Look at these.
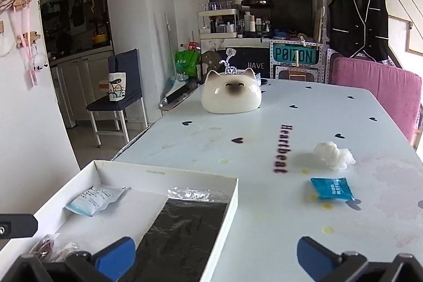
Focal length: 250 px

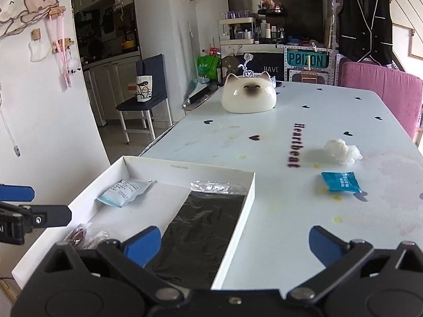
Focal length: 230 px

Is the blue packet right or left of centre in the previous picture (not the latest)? right
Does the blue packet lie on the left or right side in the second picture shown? right
